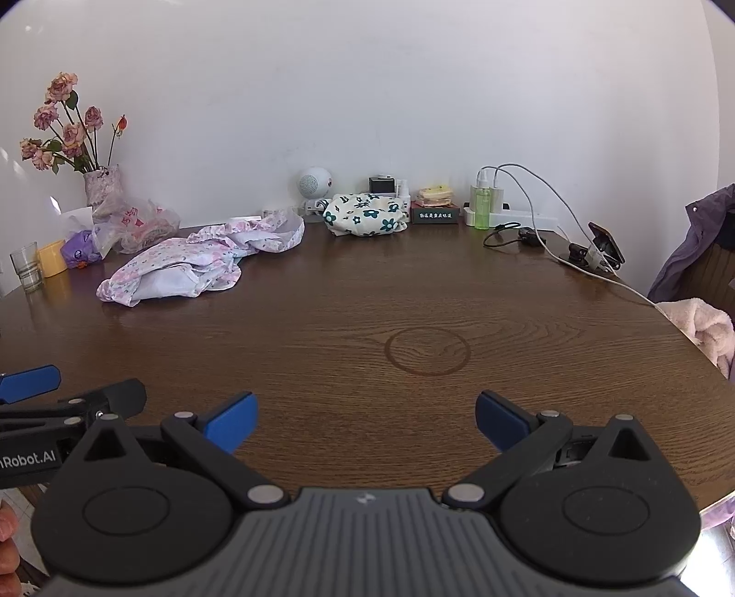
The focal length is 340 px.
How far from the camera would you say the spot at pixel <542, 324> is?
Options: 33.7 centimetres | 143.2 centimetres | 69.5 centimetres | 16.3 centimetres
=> 33.7 centimetres
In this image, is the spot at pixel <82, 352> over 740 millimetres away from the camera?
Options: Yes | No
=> No
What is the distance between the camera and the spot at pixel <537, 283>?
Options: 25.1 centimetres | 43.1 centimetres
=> 43.1 centimetres
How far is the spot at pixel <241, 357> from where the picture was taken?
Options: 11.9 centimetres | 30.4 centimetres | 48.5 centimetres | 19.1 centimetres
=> 30.4 centimetres
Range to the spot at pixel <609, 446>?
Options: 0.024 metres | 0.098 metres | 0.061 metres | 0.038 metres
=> 0.061 metres
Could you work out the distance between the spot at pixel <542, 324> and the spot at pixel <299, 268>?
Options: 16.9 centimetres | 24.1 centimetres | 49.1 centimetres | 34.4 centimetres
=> 34.4 centimetres
